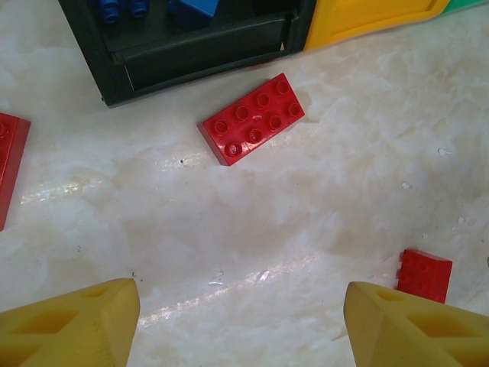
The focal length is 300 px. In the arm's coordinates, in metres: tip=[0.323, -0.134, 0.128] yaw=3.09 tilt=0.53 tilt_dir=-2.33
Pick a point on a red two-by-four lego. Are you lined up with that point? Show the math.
Red two-by-four lego: at (252, 118)
Spot straight below the gripper: (180, 227)
Offset right in the image ≈ 0.042 m
Offset up in the image ≈ 0.071 m
Image right, in the arm's axes = (cos(yaw), sin(yaw)) = (cos(3.09), sin(3.09)) = (-0.999, 0.052)
Image up, in the arm's axes = (-sin(yaw), cos(yaw)) = (-0.052, -0.999)
Move = offset right * image right + offset up * image up = 0.042 * (-0.999, 0.052) + 0.071 * (-0.052, -0.999) = (-0.046, -0.069) m
Target = tip + move = (0.323, -0.134) + (-0.046, -0.069) = (0.277, -0.203) m
Distance to move = sqrt((-0.046)^2 + (-0.069)^2) = 0.083 m
Lined up (within 0.02 m)? 0.083 >= 0.02, so no
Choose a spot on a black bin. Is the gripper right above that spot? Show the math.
Black bin: at (191, 38)
Spot straight below the gripper: (180, 227)
Offset right in the image ≈ -0.002 m
Offset up in the image ≈ 0.104 m
Image right, in the arm's axes = (cos(yaw), sin(yaw)) = (cos(3.09), sin(3.09)) = (-0.999, 0.052)
Image up, in the arm's axes = (-sin(yaw), cos(yaw)) = (-0.052, -0.999)
Move = offset right * image right + offset up * image up = -0.002 * (-0.999, 0.052) + 0.104 * (-0.052, -0.999) = (-0.003, -0.104) m
Target = tip + move = (0.323, -0.134) + (-0.003, -0.104) = (0.320, -0.238) m
Distance to move = sqrt((-0.003)^2 + (-0.104)^2) = 0.104 m
Lined up (within 0.02 m)? 0.104 >= 0.02, so no
